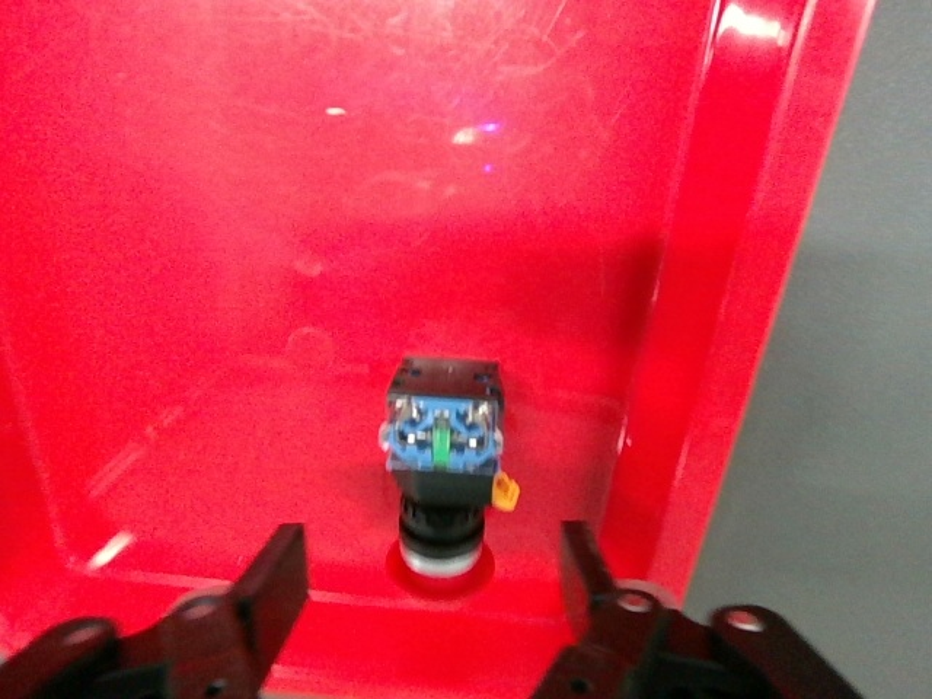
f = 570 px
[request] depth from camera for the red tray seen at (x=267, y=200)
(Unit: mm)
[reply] 170 millimetres
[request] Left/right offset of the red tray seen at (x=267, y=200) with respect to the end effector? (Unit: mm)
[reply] 51 millimetres left
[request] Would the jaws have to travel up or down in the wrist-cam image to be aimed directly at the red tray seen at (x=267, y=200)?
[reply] up
